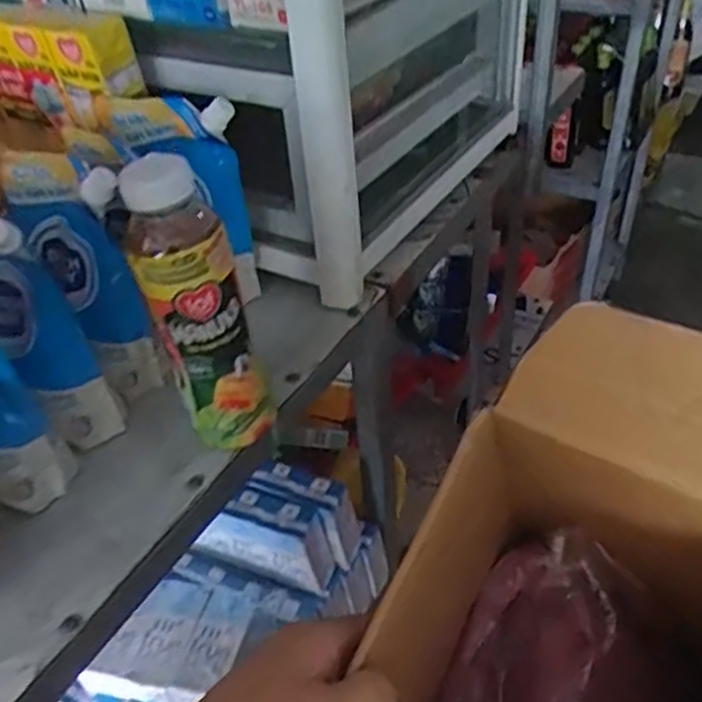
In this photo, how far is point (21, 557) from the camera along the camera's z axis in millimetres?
465

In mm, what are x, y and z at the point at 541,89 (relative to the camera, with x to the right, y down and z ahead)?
(223, -305, 826)

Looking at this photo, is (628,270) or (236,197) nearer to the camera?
(236,197)

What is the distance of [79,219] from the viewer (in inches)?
18.70

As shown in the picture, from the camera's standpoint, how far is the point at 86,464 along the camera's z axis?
0.520m

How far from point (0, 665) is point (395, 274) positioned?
45.3 cm

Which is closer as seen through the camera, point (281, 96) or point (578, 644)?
point (578, 644)

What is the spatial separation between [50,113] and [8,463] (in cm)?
31.6

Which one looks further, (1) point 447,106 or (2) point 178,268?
(1) point 447,106

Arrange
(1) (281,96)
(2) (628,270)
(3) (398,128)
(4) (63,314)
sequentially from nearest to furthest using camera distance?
(4) (63,314)
(1) (281,96)
(3) (398,128)
(2) (628,270)

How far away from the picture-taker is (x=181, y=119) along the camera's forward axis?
20.51 inches

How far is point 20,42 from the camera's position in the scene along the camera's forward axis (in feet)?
1.782

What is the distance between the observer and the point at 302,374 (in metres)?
0.568

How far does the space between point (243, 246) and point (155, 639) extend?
410 millimetres

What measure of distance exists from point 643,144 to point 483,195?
1364 mm

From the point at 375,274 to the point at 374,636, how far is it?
0.394 meters

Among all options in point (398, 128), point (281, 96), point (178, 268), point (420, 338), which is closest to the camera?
point (178, 268)

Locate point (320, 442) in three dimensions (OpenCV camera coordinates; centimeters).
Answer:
(-4.0, 12.2, 94.0)

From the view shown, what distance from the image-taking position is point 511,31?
0.768 meters

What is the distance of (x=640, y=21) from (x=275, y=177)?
1.131 metres

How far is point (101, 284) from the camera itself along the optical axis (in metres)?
0.503

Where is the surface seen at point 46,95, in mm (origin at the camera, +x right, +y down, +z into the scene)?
(-253, -211, 587)

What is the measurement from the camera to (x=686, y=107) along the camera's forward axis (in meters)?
2.036
